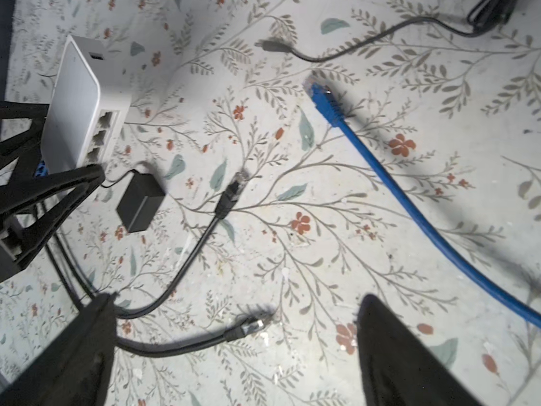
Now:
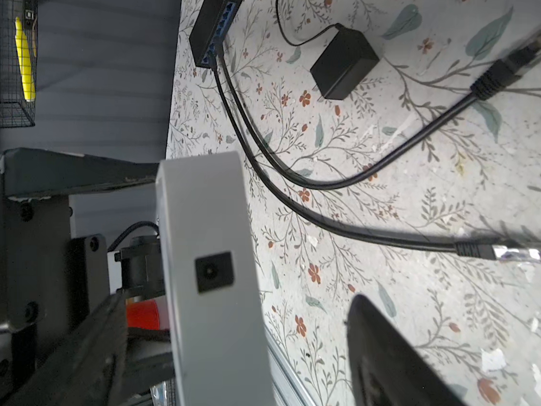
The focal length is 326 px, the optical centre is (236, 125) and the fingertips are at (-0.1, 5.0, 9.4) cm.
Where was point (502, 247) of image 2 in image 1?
[246, 324]
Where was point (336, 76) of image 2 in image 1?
[134, 211]
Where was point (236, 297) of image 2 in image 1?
out of view
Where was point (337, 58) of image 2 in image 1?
[133, 198]
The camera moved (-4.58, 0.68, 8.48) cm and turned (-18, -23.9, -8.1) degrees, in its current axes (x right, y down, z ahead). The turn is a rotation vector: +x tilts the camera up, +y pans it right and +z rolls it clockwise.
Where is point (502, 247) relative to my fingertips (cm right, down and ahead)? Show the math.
In image 1: (246, 324)
Lens distortion: small
With the camera's turn undone = (246, 324) rotated by (18, 23.9, 8.1) degrees = (361, 221)
Disparity in x = 361 − 502 = -141 px
Pixels from centre = 361 − 236 = 125 px
Depth = (focal length × move right − pixels from centre × move ahead) / disparity = (326 × (-4.58) − 125 × 8.48) / (-141) = (-1493.08 − 1060) / (-141) = -2553.08 / (-141) = 18.1 cm
Right of the camera ≈ 14.9 cm
Down from the camera ≈ 6.4 cm
From the fingertips = (right, down, depth) − fingertips = (14.9, 6.4, 18.1) − (-0.1, 5.0, 9.4) = (15.0, 1.4, 8.7) cm
Would closing now pinch that exact spot? no
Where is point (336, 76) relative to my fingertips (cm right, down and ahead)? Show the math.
In image 1: (134, 211)
Lens distortion: small
With the camera's turn undone = (134, 211) rotated by (18, 23.9, 8.1) degrees = (272, 99)
Disparity in x = 272 − 336 = -64 px
Pixels from centre = 272 − 236 = 36 px
Depth = (focal length × move right − pixels from centre × move ahead) / disparity = (326 × (-4.58) − 36 × 8.48) / (-64) = (-1493.08 − 305.28) / (-64) = -1798.36 / (-64) = 28.1 cm
Right of the camera ≈ 8.6 cm
Down from the camera ≈ -4.0 cm
From the fingertips = (right, down, depth) − fingertips = (8.6, -4.0, 28.1) − (-0.1, 5.0, 9.4) = (8.7, -9.0, 18.7) cm
Would closing now pinch that exact spot? no
